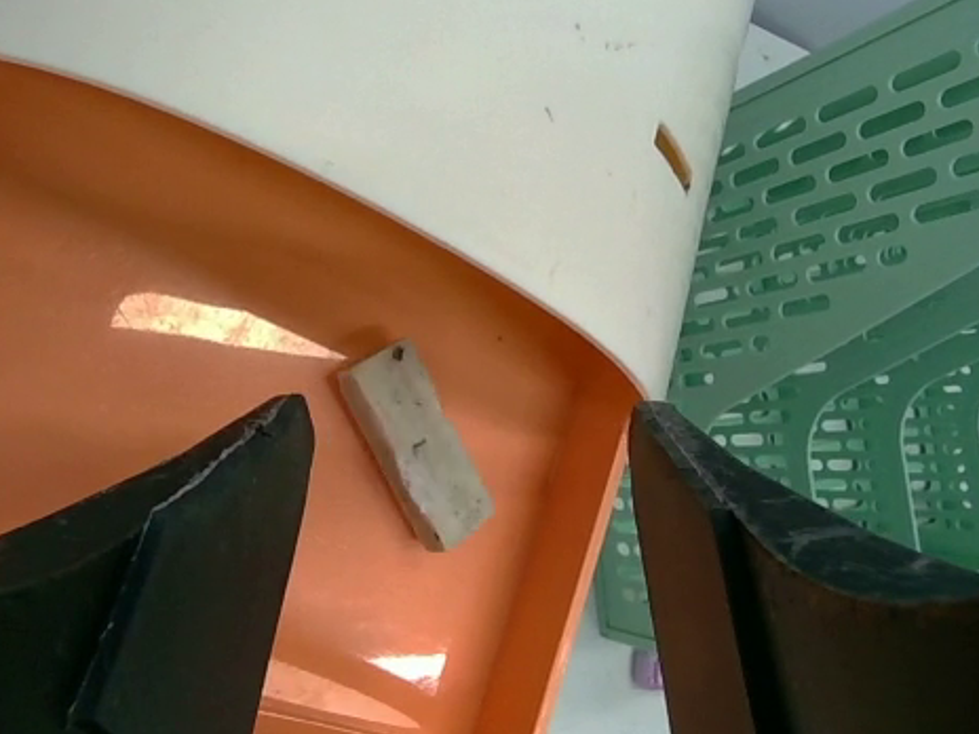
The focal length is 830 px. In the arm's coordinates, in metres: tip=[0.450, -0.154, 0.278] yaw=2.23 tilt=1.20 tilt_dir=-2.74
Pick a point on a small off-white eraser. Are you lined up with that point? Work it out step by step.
Small off-white eraser: at (389, 391)
Spot straight below the gripper: (323, 449)
Error right in the image ≈ 0.013 m
Error up in the image ≈ 0.014 m
Image right, in the arm's axes = (cos(yaw), sin(yaw)) = (cos(2.23), sin(2.23)) = (-0.612, 0.790)
Image up, in the arm's axes = (-sin(yaw), cos(yaw)) = (-0.790, -0.612)
Move = error right * image right + error up * image up = 0.013 * (-0.612, 0.790) + 0.014 * (-0.790, -0.612) = (-0.019, 0.002) m
Target = tip + move = (0.450, -0.154) + (-0.019, 0.002) = (0.431, -0.152) m
Distance to move = sqrt((-0.019)^2 + 0.002^2) = 0.019 m
Lined up (within 0.02 m)? 0.019 < 0.02, so yes
